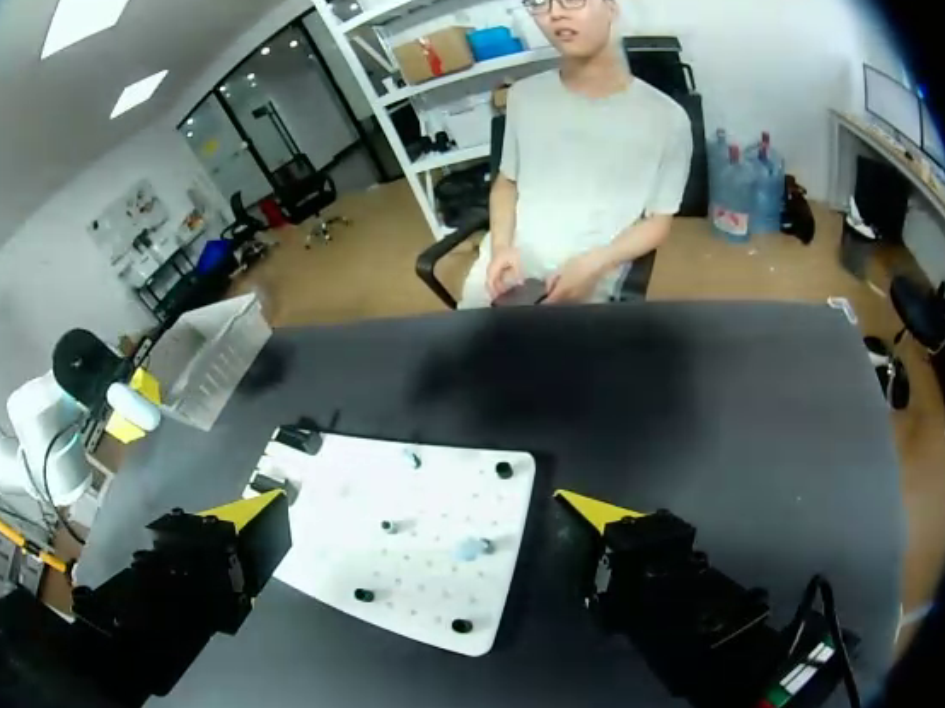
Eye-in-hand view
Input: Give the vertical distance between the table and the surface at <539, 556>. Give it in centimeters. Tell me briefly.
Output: It's 0.0 centimetres up.
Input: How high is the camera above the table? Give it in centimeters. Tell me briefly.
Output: It's 26.4 centimetres up.
